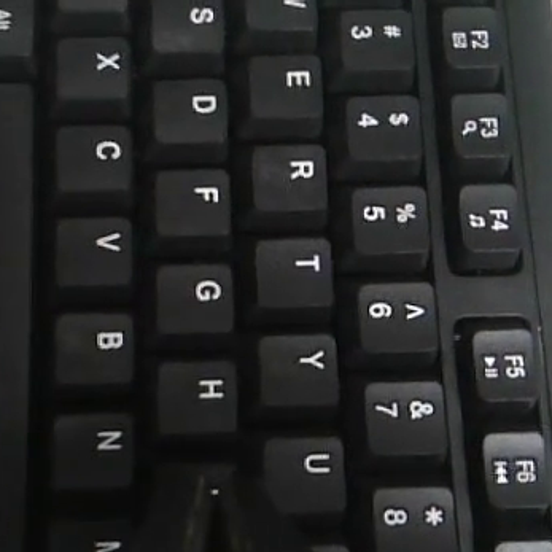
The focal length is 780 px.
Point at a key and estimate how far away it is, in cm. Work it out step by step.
Pixel: (94, 444)
Opposite edges: (53, 452), (132, 452)
Span in pixels = 132 - 53 = 79 px
Physical span ~ 1.4 cm
Distance from the camera = focal length * physical span / span in pixels = 780 * 1.4 / 79 = 13.8 cm
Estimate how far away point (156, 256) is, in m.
0.152
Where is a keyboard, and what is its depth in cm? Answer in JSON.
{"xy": [256, 237], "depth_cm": 15.3}
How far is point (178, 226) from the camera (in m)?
0.151
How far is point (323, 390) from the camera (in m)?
0.145
